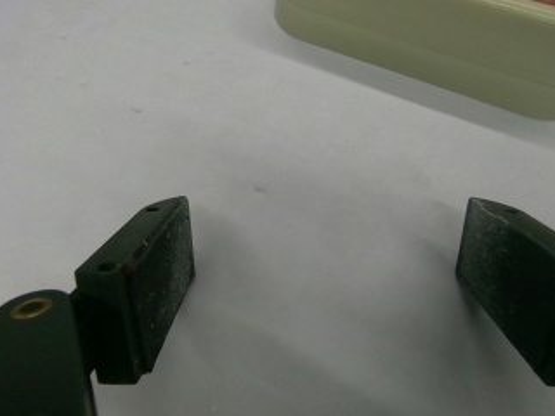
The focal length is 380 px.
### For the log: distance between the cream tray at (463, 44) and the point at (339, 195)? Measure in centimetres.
6 centimetres or so.

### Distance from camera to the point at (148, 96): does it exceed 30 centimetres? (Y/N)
N

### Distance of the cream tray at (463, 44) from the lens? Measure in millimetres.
The depth is 116 millimetres.

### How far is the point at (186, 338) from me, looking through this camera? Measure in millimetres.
That's 99 millimetres.

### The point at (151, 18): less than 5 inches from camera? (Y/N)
N

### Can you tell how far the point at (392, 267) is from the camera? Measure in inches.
Its depth is about 4 inches.

